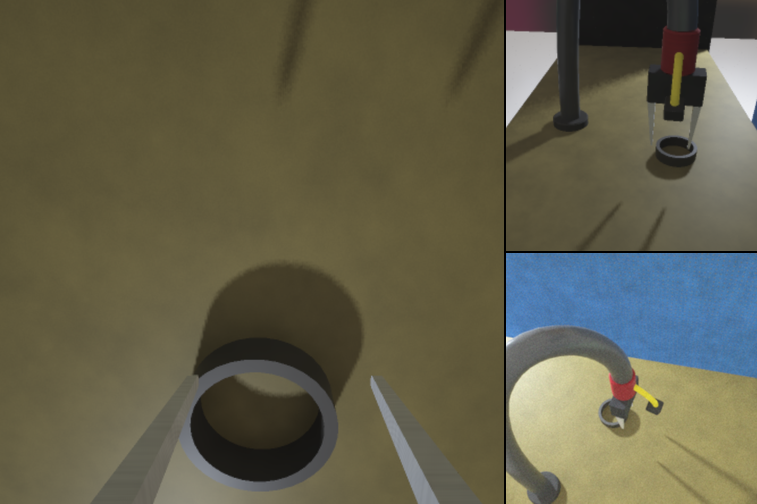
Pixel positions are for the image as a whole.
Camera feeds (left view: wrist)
In this picture, how far from the camera is the surface at <108, 15>, in mm? Leave out the unit. Answer: 159
In this picture, how far from the camera is the surface at <299, 159>, in mm? Leave out the unit. Answer: 164
Distance of the surface at <481, 319> from the lens, in mm? Leave out the unit. Answer: 172
How far does the camera sit from the surface at <33, 66>, in mm? Leave out the unit. Answer: 167
What's the camera depth reading for the surface at <222, 164>, in mm? Leave out the unit. Answer: 168
What's the distance to the surface at <437, 423> from the camera position, in mm? Leave out the unit. Answer: 190
The surface at <30, 336> is how far from the camera, in mm? Leave out the unit. Answer: 202
